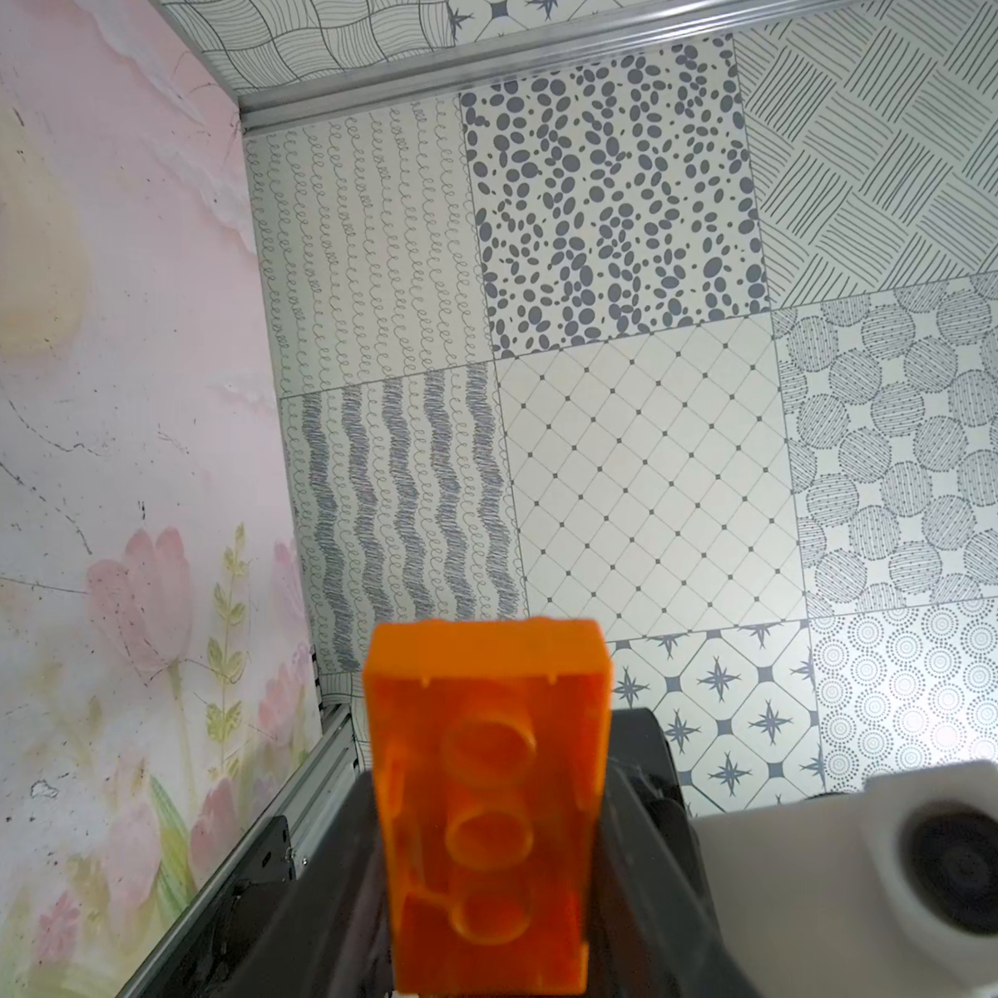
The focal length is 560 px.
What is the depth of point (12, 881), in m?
0.288
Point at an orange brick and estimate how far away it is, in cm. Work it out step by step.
Pixel: (484, 698)
Endpoints: (377, 806), (599, 806)
Apparent size = 599 − 377 = 222 px
True size ≈ 3.0 cm
Depth = focal length × true size ÷ apparent size = 560 × 3.0 ÷ 222 = 7.6 cm
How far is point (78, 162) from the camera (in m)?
0.395
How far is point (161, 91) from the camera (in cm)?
50.6
